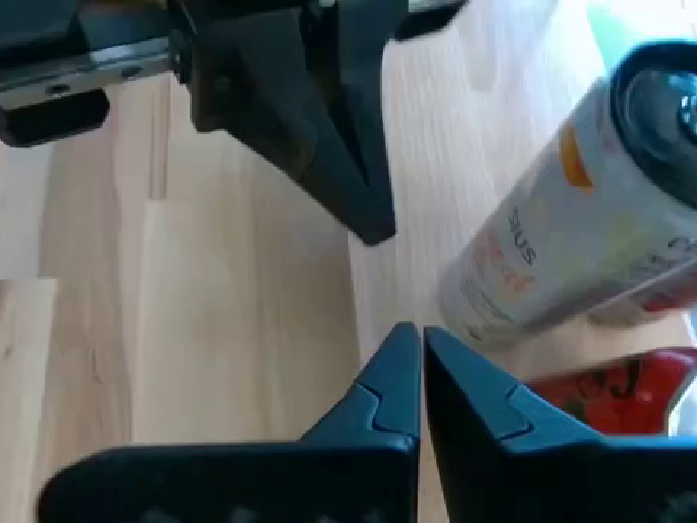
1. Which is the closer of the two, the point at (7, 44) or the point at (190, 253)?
point at (7, 44)
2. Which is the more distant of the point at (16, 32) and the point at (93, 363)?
point at (93, 363)
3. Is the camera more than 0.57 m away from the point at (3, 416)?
Nope.
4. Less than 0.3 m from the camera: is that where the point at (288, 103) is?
Yep.
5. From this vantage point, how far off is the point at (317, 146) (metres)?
0.148
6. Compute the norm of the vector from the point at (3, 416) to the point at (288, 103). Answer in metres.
0.227
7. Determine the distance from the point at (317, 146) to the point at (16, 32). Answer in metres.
0.076
